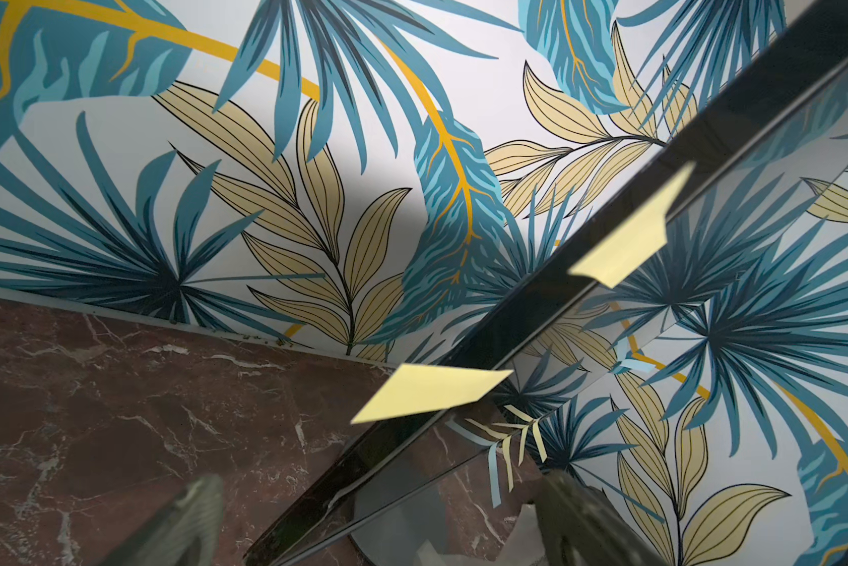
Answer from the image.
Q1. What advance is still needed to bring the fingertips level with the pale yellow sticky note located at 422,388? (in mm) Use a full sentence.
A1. In the gripper's forward direction, the gap from the tips to the pale yellow sticky note located at 422,388 measures 6 mm.

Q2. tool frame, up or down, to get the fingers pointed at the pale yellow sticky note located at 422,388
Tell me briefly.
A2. Move up.

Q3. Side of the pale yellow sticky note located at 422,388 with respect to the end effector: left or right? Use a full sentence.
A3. Relative to the end effector, the pale yellow sticky note located at 422,388 falls on the right.

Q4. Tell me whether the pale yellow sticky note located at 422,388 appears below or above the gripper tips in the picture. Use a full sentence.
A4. The pale yellow sticky note located at 422,388 appears above the gripper tips in the picture.

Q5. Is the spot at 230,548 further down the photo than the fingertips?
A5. Yes.

